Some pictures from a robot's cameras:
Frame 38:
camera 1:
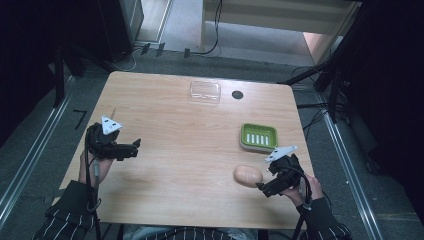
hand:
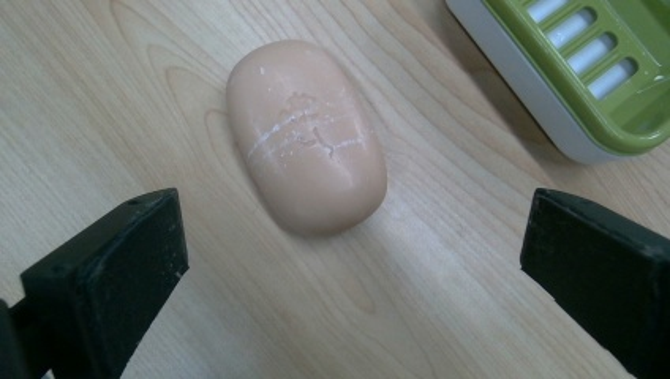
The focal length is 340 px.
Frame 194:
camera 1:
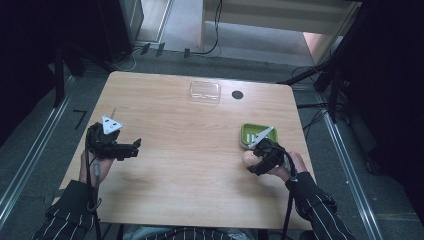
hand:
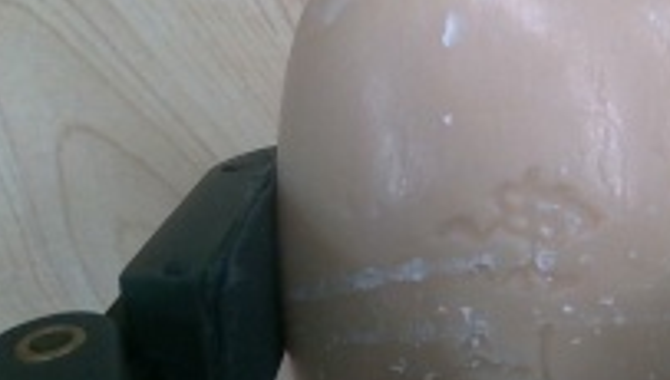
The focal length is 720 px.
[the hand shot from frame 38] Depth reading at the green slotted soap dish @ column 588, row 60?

18.1 centimeters

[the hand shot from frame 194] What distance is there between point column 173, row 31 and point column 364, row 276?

8.6 centimeters

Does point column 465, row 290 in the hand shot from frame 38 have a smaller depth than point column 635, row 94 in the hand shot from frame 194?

No

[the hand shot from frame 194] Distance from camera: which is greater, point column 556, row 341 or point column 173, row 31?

Point column 173, row 31

